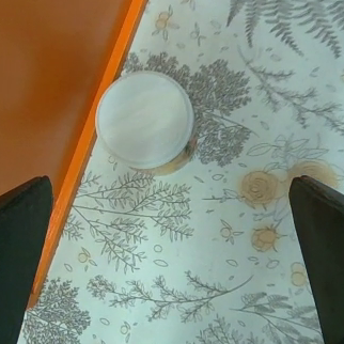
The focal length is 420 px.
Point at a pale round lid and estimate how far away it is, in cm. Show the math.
Position in the image: (144, 120)
Edge pixels: (119, 159), (173, 78)
Size in pixels = sqrt((173 - 119)^2 + (159 - 78)^2) = 97 px
Actual size: about 6.4 cm
Distance = focal length * actual size / size in pixels = 420 * 6.4 / 97 = 27.7 cm
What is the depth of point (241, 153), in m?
0.34
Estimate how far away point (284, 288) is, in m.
0.32
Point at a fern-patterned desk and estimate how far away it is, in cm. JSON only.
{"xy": [341, 64], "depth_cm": 34.5}
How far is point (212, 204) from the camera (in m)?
0.34
